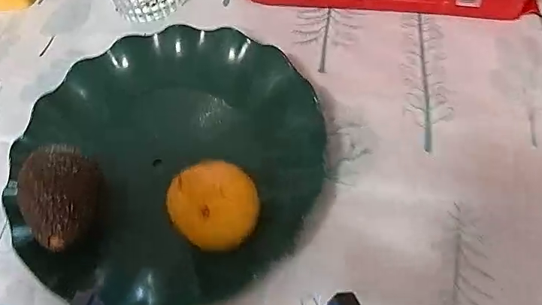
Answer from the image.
Prompt: closest to cam between the orange at (210, 197) and the dark green scalloped plate?
Response: Should be the orange.

Prompt: I'm about to grab the orange at (210, 197). How wide is it?
Response: Around 5.5 cm across.

Prompt: Could you tell me the width of the dark green scalloped plate?
Response: I'd estimate 23.7 cm.

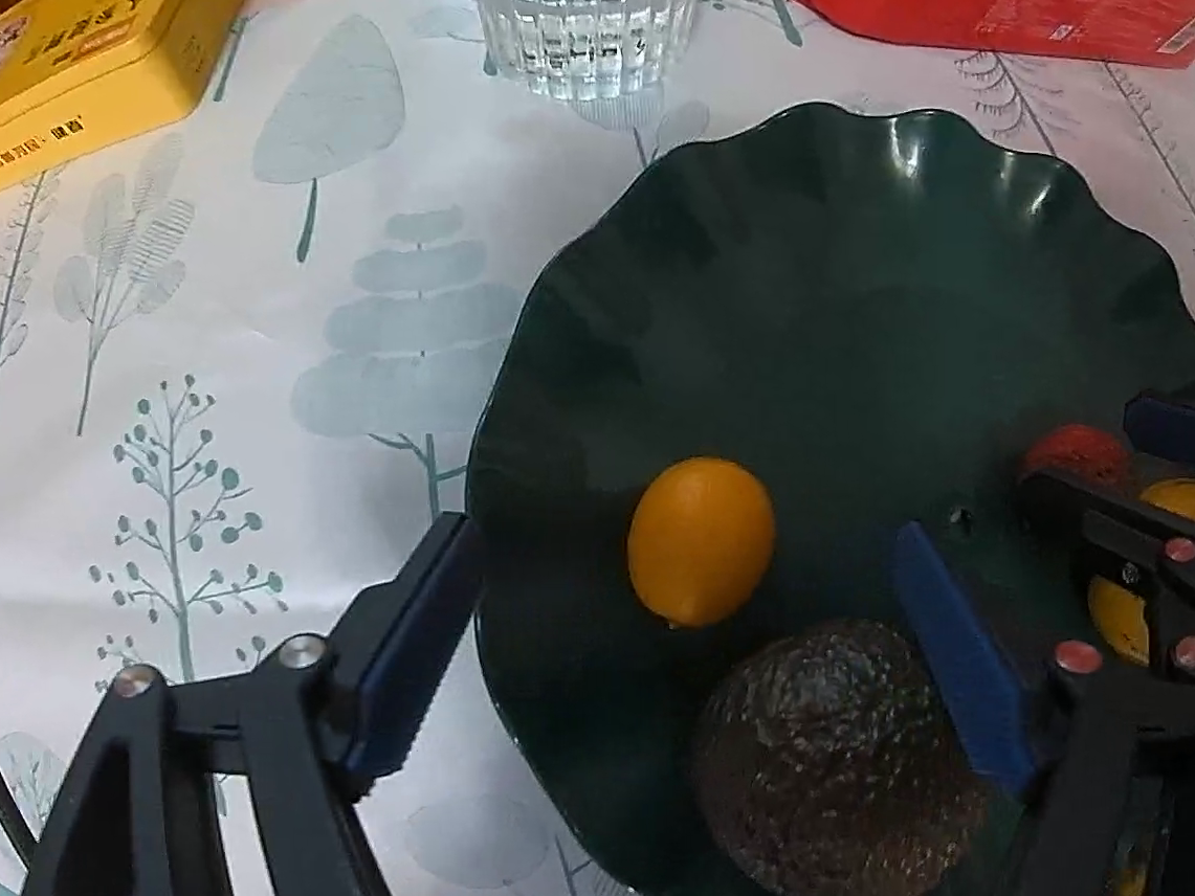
Prompt: closest to cam between the whole avocado and the orange at (700, 536)?
Response: Should be the whole avocado.

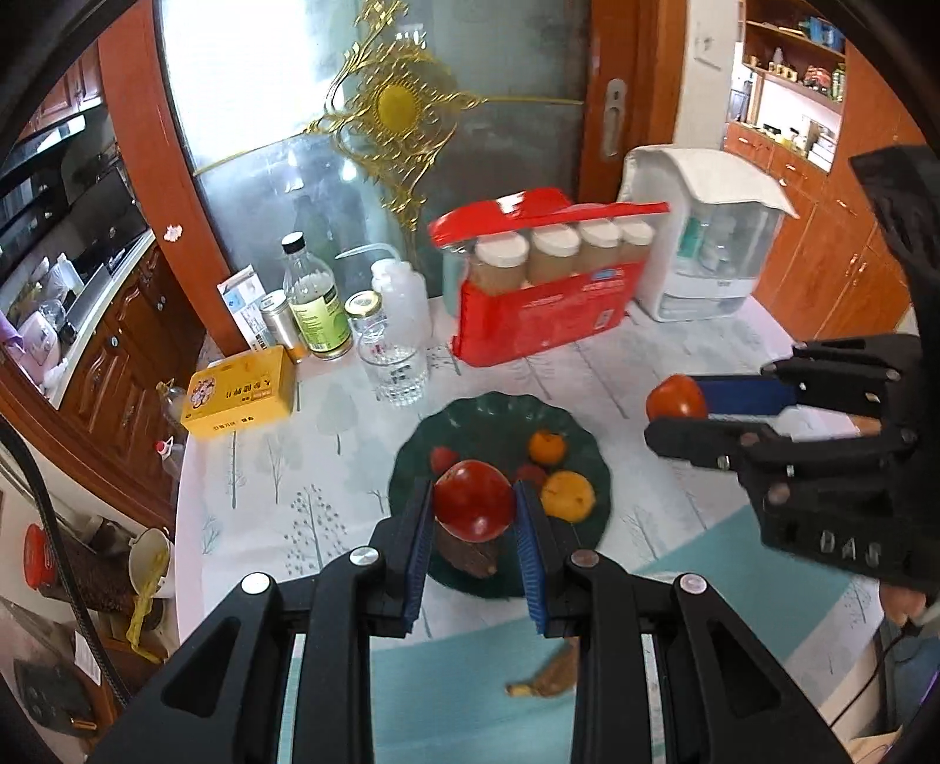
Prompt: closest to cam between the larger tomato at (474, 502) and the dark green leaf-shaped plate?
Response: Should be the larger tomato.

